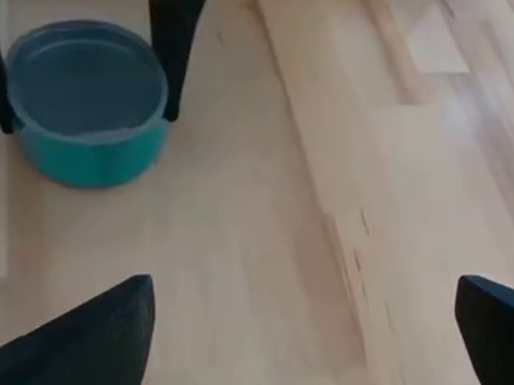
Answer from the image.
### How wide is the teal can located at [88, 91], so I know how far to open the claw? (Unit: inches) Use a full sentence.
The width of the teal can located at [88, 91] is 2.3 inches.

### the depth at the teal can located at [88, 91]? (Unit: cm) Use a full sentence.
Seen from the camera, the teal can located at [88, 91] lies at a depth of 20.1 centimeters.

